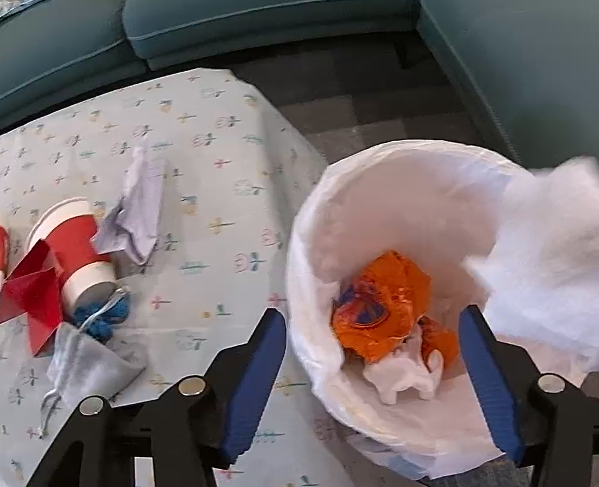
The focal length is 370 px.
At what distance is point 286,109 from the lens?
3.024 feet

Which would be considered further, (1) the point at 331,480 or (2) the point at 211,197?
(2) the point at 211,197

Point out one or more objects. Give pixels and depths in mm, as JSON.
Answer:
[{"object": "white-lined bin", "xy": [309, 247], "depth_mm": 248}, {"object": "white paper towel", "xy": [561, 259], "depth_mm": 128}, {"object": "pale crumpled cloth", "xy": [139, 211], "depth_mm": 275}, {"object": "orange plastic bag", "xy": [381, 313], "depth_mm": 412}, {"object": "grey pouch", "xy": [91, 367], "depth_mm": 233}, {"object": "red paper cup", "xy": [76, 253], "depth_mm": 257}]

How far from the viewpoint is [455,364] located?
1.326 feet

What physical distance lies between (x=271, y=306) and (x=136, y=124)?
0.247 meters

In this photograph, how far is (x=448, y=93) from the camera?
930 millimetres

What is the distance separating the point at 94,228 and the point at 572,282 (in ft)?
1.090

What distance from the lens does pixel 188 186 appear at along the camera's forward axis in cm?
31.5

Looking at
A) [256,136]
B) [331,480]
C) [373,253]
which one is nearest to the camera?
[331,480]

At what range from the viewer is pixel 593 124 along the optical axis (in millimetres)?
388

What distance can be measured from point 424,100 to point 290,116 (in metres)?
0.370

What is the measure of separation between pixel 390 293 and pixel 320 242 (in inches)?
7.18

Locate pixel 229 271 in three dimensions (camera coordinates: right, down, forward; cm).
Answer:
(-5.4, 2.1, 28.0)

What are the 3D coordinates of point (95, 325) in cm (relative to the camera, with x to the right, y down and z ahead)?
(-15.9, 6.3, 24.7)

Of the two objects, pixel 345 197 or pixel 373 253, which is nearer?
pixel 345 197

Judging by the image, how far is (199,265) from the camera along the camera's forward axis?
0.284 metres

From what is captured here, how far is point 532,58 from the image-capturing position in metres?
0.445

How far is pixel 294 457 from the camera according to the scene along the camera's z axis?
0.724 feet
